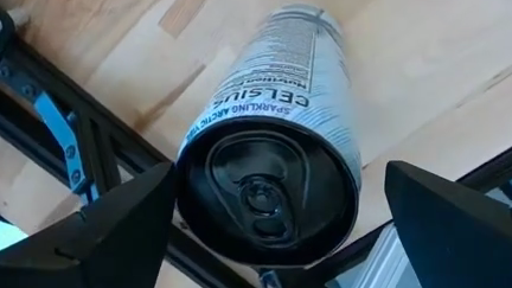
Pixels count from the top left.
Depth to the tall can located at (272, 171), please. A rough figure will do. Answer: The tall can located at (272, 171) sits about 11 centimetres away.
